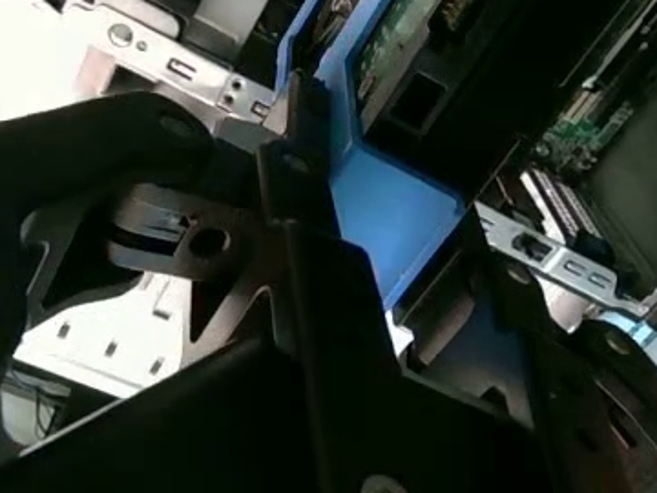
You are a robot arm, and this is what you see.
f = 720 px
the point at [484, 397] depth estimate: 106 millimeters
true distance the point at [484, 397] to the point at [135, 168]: 59 millimeters
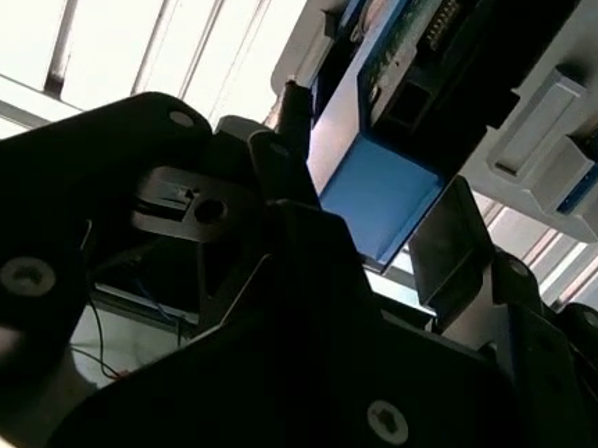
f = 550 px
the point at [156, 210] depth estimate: 102 millimeters
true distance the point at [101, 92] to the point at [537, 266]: 261 millimeters
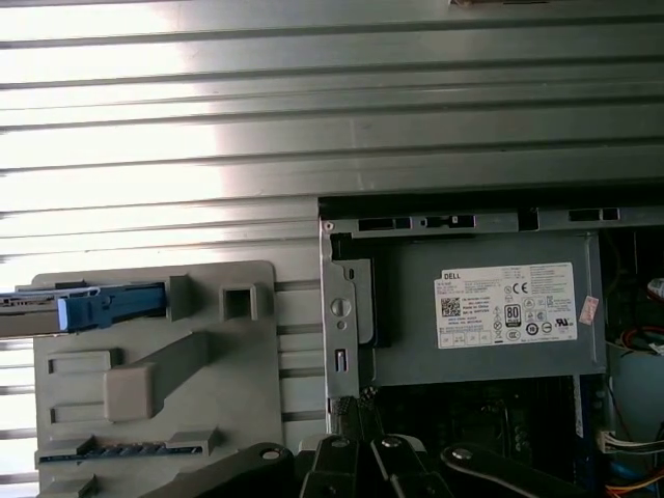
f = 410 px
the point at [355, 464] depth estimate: 98 millimeters
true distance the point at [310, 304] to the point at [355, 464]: 276 millimeters
